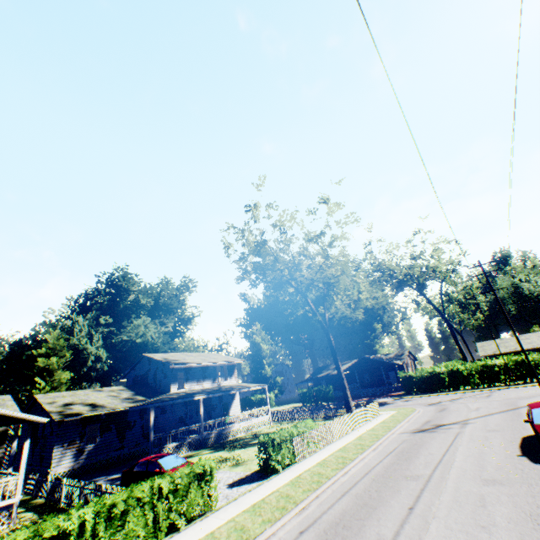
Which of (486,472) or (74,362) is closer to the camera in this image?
(486,472)

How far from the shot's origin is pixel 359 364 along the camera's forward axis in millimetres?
51156

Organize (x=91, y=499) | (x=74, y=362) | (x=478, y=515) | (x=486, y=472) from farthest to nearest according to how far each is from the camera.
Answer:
1. (x=74, y=362)
2. (x=91, y=499)
3. (x=486, y=472)
4. (x=478, y=515)

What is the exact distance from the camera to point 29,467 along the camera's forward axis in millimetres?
22766

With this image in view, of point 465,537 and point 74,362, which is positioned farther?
point 74,362

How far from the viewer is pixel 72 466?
21.2 m

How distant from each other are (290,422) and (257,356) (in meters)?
31.2

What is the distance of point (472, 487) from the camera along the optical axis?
9531 mm

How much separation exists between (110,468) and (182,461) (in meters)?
12.4

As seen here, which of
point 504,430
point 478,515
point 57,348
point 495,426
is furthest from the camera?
point 57,348

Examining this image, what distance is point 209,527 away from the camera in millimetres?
9539

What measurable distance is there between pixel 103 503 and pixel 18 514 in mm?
12304

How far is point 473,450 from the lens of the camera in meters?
13.0

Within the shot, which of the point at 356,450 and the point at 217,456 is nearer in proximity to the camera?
the point at 356,450

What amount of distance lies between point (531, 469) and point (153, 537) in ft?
45.5

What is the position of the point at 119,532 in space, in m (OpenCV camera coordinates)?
(-4.70, 8.21, 8.43)

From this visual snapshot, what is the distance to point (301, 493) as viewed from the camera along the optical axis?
1116cm

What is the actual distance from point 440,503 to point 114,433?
2563cm

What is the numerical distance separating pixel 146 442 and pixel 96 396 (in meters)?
6.49

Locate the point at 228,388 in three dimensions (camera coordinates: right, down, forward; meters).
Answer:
(-4.78, 13.57, 30.91)

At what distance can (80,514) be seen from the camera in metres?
8.11

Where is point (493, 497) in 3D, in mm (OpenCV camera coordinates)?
(7155, 7290, 8656)

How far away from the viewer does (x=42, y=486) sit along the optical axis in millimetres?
17094
